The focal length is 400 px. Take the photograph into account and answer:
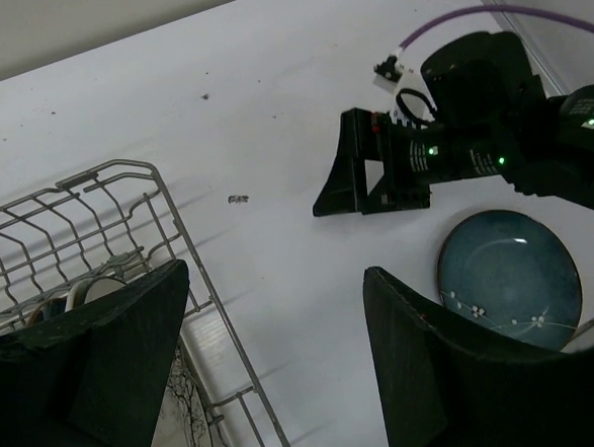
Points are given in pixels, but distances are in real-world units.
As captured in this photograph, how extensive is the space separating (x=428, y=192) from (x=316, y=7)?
1.347 ft

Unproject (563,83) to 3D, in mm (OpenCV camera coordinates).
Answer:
(471, -247, 706)

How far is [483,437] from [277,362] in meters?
0.473

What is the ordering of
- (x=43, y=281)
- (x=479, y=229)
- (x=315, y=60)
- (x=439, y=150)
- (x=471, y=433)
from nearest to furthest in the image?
(x=471, y=433) → (x=439, y=150) → (x=43, y=281) → (x=479, y=229) → (x=315, y=60)

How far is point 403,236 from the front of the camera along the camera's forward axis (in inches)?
22.67

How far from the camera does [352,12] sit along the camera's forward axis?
2.210 ft

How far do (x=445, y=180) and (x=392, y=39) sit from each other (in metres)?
0.390

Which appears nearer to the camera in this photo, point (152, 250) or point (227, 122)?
point (152, 250)

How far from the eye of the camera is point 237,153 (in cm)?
57.9

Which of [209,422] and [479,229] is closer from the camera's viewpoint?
[209,422]

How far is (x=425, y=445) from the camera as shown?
80mm

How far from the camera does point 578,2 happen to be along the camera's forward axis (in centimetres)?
66.5

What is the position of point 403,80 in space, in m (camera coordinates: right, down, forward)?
(0.110, -0.148, 0.413)

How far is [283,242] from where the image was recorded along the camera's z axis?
0.552 meters

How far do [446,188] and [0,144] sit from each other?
0.645m

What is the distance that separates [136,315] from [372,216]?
19.76 inches

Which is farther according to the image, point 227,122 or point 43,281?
point 227,122

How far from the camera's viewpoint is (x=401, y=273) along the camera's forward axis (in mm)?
561

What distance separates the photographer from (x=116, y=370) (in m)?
0.090

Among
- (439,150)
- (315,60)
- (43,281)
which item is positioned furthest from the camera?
(315,60)

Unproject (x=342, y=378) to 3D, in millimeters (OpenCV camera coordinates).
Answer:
(59, 201, 513)

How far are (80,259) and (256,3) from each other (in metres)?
0.486

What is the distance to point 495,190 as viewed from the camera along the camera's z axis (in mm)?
614
